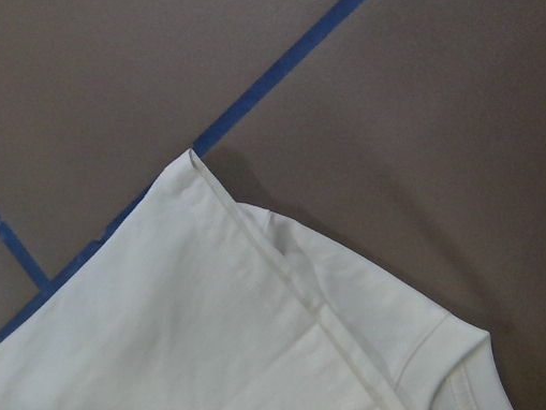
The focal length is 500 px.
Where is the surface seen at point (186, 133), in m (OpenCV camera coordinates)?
(-0.052, -0.043, 0.299)

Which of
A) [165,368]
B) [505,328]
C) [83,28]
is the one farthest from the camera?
[83,28]

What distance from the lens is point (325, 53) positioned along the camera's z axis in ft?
0.922

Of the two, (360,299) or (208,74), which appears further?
(208,74)

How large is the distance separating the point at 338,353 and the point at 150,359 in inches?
4.48

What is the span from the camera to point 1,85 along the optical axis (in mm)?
332

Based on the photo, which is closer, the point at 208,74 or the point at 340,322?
the point at 340,322

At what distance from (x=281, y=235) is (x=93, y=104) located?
146mm

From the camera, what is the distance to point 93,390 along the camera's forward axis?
0.307 m

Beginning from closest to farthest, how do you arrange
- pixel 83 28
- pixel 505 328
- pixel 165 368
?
pixel 505 328, pixel 165 368, pixel 83 28

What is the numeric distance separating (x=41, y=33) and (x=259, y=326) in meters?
0.233

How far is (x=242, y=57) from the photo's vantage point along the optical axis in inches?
11.51

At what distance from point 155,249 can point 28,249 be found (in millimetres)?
91

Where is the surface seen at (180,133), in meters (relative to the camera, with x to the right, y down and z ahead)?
(-0.055, -0.043, 0.300)

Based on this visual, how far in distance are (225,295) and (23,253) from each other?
14.2cm

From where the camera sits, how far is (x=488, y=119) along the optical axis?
10.23 inches

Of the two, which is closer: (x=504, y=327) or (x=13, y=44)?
(x=504, y=327)

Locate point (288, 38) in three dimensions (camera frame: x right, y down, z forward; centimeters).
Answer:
(0.9, -9.5, 28.6)

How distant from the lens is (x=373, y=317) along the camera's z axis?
26.9 centimetres

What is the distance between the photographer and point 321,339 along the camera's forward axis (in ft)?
0.899

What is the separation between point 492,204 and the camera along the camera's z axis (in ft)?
0.846

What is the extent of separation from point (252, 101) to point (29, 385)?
0.757 ft

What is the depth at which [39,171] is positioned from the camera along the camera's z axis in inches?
12.72
